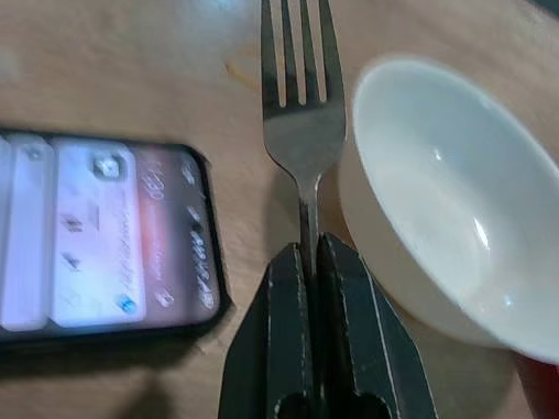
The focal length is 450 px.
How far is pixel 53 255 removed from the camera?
0.119m

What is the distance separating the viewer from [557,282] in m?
0.200

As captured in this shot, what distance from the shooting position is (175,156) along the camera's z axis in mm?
156

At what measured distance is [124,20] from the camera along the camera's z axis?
0.196 meters

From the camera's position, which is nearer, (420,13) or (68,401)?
(68,401)

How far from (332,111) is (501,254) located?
0.143 meters

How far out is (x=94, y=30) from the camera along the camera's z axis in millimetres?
185

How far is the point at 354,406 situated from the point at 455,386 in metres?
0.138

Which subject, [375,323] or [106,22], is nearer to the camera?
[375,323]

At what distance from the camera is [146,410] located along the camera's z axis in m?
0.124

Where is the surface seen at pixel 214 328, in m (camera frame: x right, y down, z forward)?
(-0.020, 0.036, 0.137)

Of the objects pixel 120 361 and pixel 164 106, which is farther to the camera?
pixel 164 106

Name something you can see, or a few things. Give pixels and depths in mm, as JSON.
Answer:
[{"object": "shiny metal fork", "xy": [304, 133], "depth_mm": 120}]

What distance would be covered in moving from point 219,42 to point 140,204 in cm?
11.4

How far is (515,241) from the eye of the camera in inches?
8.75

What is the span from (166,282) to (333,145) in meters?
0.062

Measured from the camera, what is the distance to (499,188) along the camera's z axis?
0.235 meters

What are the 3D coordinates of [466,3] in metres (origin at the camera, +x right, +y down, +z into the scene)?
(0.176, -0.194, 0.418)
